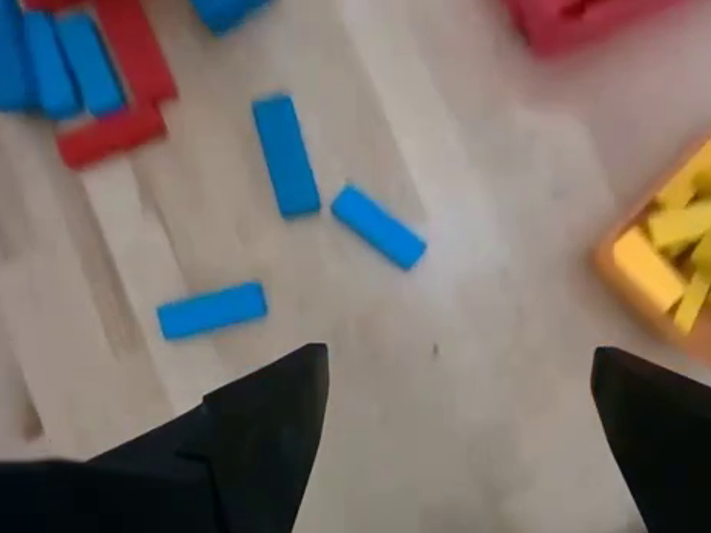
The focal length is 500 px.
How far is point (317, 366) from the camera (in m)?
0.092
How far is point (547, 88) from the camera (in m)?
0.391
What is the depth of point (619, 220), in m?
0.384
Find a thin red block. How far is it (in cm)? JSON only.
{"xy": [126, 26], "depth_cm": 37.9}
